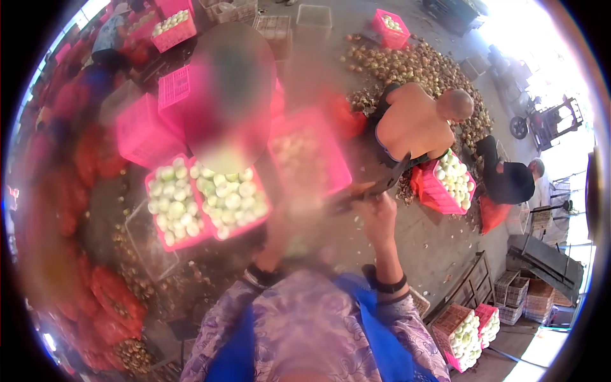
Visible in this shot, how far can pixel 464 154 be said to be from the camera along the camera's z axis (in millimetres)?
1428

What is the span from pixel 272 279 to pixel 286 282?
0.04 meters

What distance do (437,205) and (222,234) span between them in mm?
1570

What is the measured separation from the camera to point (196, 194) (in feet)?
3.31

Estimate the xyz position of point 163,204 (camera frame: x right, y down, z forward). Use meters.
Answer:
(-0.817, 0.056, 0.939)

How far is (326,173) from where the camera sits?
3.974ft

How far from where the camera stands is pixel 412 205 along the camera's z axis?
54.76 inches

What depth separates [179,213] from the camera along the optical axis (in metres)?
0.92

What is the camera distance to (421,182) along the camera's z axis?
4.360 feet

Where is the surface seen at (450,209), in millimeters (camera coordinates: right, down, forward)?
(1190, 117, 1240)

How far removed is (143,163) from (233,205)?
0.90 m

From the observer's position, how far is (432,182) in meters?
1.28

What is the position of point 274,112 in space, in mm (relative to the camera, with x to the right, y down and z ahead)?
(-194, -570, 1260)

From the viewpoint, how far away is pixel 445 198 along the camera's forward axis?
4.080ft

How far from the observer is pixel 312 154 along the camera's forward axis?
1231mm
